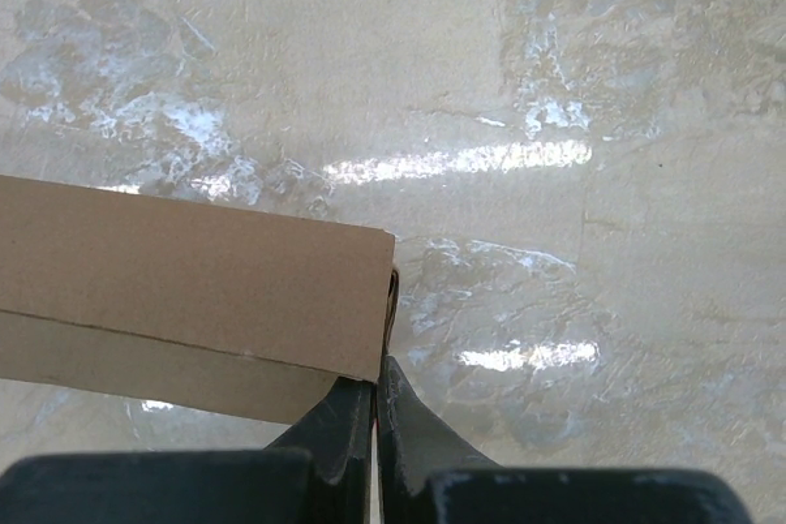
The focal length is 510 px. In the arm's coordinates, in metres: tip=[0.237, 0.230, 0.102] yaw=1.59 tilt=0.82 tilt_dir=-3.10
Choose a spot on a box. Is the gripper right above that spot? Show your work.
Box: pixel (162, 292)
Where the gripper would land: (381, 332)
Gap right in the image ≈ -0.054 m
Gap up in the image ≈ 0.022 m
Image right, in the arm's axes = (cos(yaw), sin(yaw)) = (cos(1.59), sin(1.59)) = (-0.019, 1.000)
Image up, in the arm's axes = (-sin(yaw), cos(yaw)) = (-1.000, -0.019)
Move = gap right × image right + gap up × image up = -0.054 × (-0.019, 1.000) + 0.022 × (-1.000, -0.019) = (-0.021, -0.054) m
Goal = tip + move = (0.237, 0.230) + (-0.021, -0.054) = (0.216, 0.176) m
Distance to move = √((-0.021)² + (-0.054)²) = 0.058 m
Lined up (within 0.02 m)? 0.058 ≥ 0.02, so no
